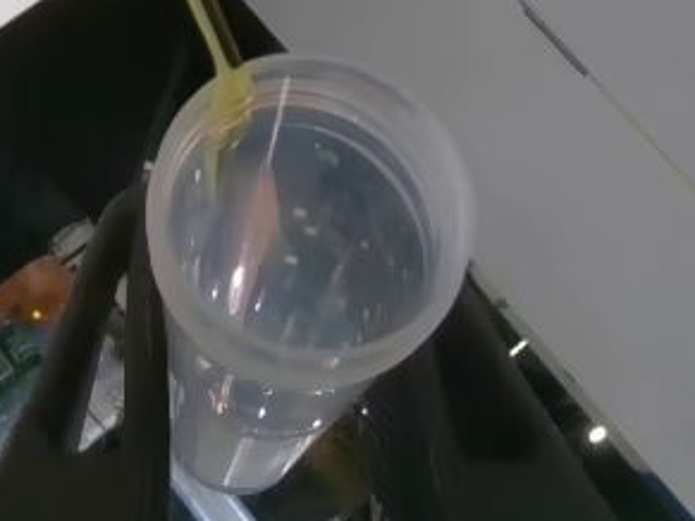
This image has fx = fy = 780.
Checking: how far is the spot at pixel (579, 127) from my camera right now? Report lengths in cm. 43.6
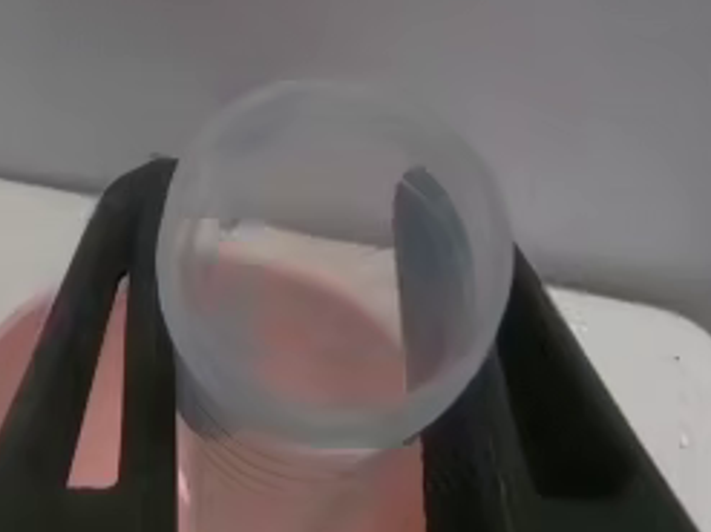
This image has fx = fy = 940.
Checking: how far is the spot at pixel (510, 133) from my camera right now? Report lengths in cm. 30.6
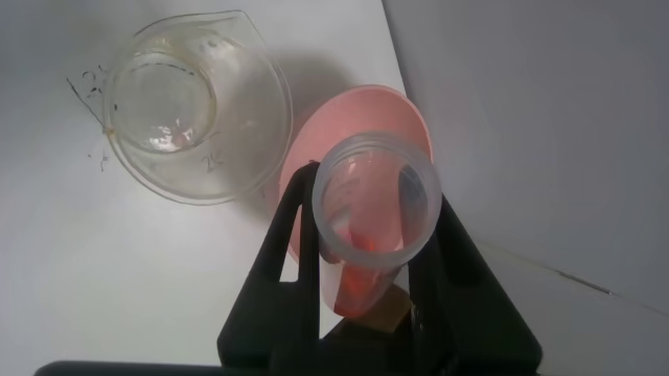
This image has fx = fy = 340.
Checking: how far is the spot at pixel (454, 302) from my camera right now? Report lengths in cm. 7.3
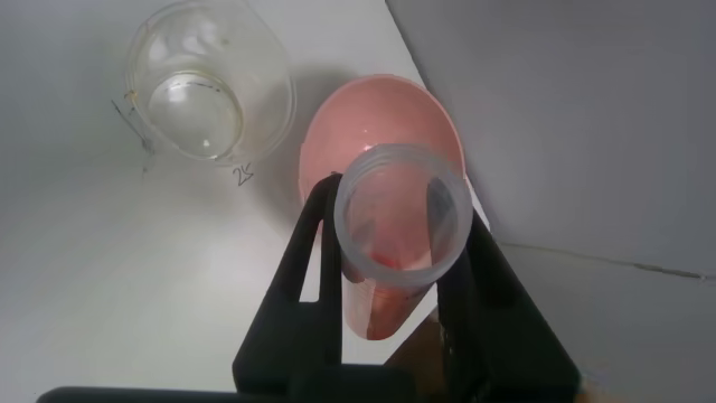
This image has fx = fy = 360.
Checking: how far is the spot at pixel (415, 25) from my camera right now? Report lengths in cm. 34.0
